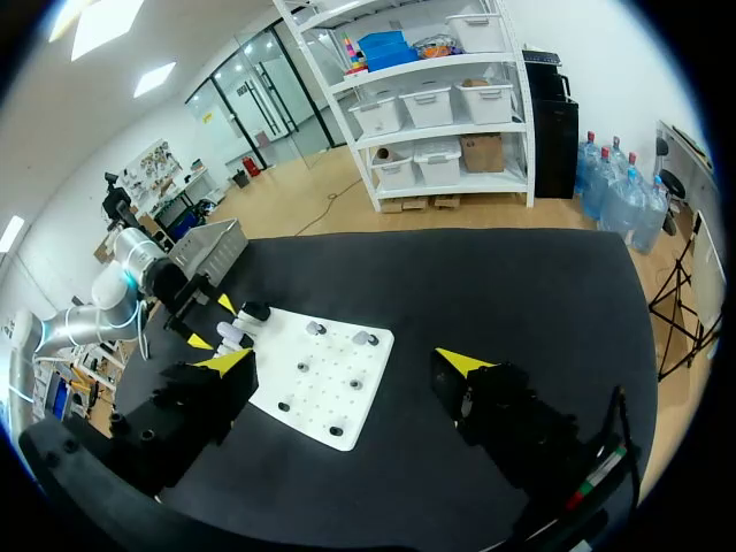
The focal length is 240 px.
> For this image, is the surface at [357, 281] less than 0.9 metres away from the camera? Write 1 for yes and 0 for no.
1
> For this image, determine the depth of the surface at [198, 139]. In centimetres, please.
about 359.5 centimetres
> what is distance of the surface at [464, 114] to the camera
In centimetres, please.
about 115.4 centimetres
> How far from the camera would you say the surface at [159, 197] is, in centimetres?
about 309.3 centimetres
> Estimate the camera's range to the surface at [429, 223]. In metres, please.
about 1.549 metres
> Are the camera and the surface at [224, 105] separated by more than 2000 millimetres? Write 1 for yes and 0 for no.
1
